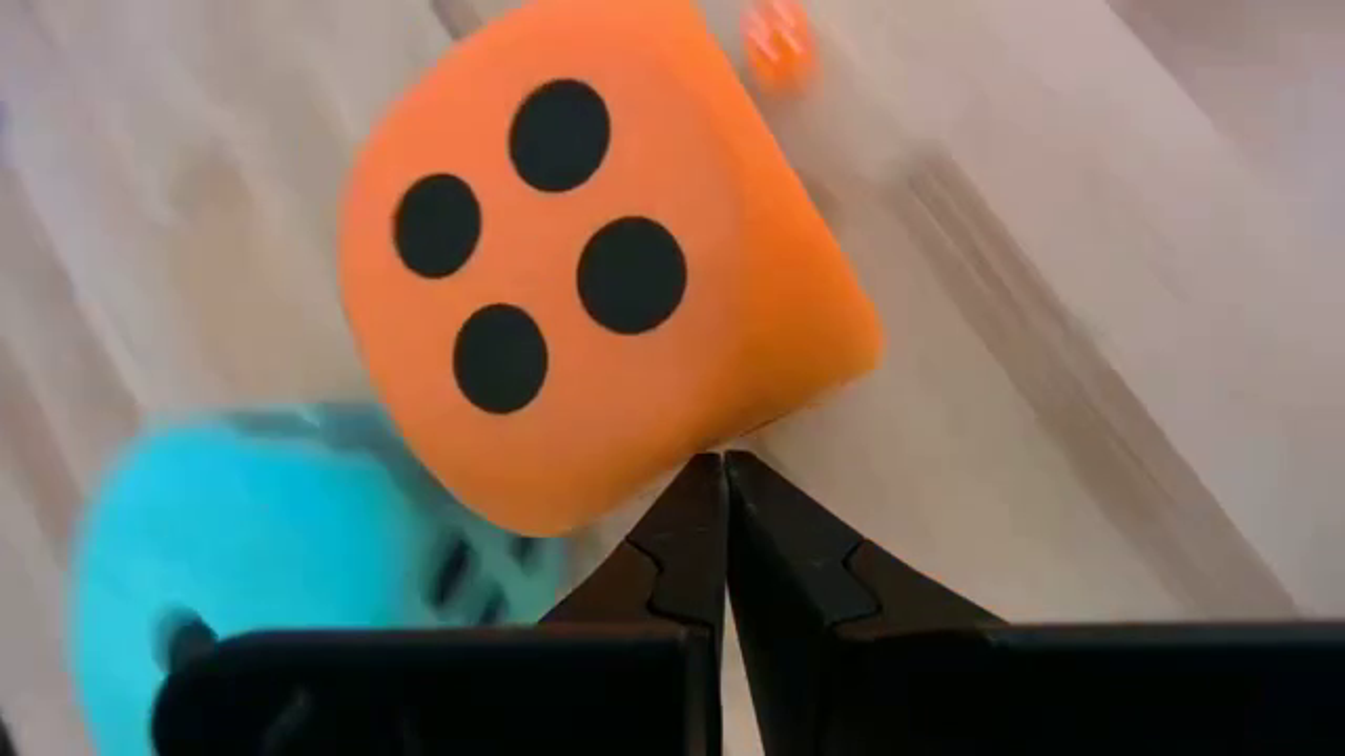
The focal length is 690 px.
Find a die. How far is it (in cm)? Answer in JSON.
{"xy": [610, 305], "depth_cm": 10.1}
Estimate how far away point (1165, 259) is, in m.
0.147
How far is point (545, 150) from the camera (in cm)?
10.4
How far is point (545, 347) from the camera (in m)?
0.105
